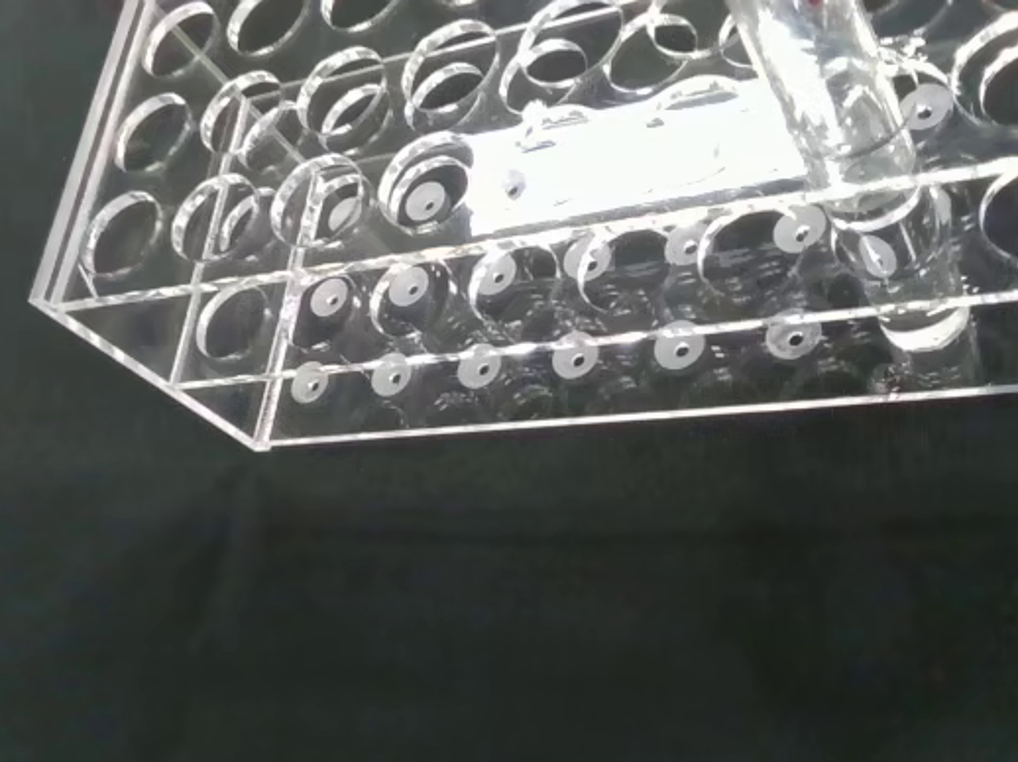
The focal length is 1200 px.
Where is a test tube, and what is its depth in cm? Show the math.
Pixel: (855, 167)
Endpoints: (781, 104), (881, 58)
Apparent size = sqrt((881 - 781)**2 + (104 - 58)**2) = 110 px
Physical size ~ 1.5 cm
Depth = focal length * physical size / apparent size = 1200 * 1.5 / 110 = 16.4 cm
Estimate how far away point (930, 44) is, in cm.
19.5
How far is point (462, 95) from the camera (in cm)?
23.6
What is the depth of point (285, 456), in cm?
29.4
